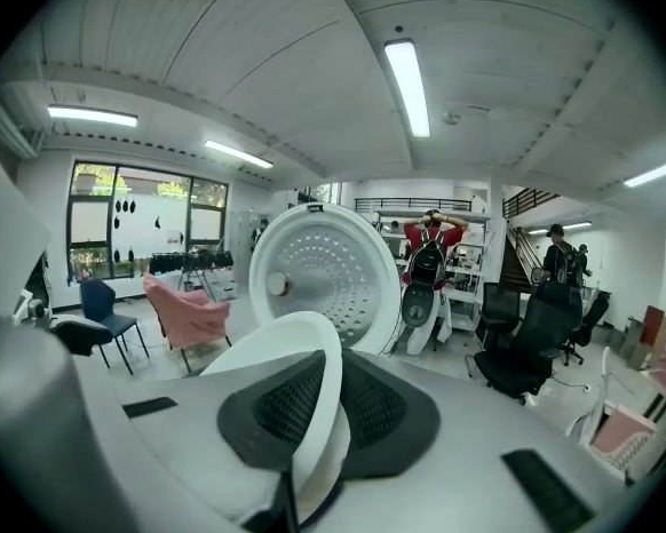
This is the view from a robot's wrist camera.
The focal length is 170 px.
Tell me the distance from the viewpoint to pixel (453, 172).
I'd estimate 2.45 metres.

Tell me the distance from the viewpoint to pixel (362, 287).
I'd estimate 0.23 metres.

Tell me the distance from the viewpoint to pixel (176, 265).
I'd estimate 2.21 metres.

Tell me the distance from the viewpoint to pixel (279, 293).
I'd estimate 0.28 metres.

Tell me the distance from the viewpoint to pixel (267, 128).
I'd estimate 2.10 metres.

